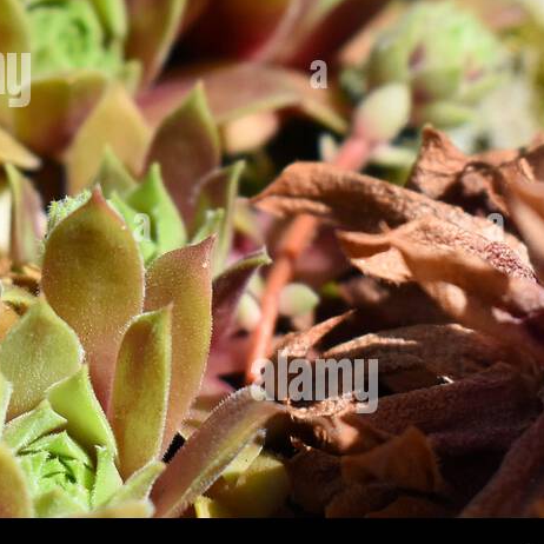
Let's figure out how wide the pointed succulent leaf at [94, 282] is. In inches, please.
0.4 inches

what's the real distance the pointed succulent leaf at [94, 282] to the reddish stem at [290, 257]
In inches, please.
1.6 inches

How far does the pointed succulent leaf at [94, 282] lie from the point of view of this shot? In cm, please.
21.5 centimetres

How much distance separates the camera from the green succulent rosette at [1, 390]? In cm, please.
20.6 centimetres

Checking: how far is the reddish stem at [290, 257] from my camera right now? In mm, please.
247 millimetres

